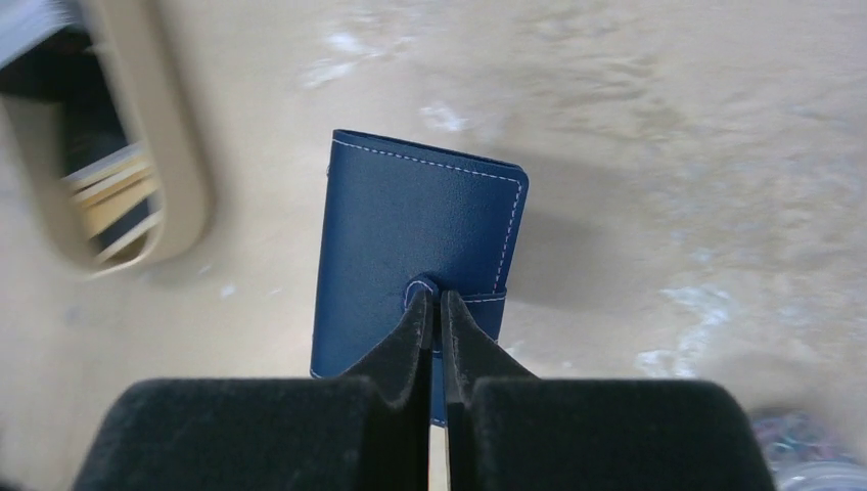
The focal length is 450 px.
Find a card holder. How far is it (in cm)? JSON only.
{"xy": [425, 202], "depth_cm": 15.2}
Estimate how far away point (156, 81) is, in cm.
25.7
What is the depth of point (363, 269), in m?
0.165
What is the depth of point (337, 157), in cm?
15.9
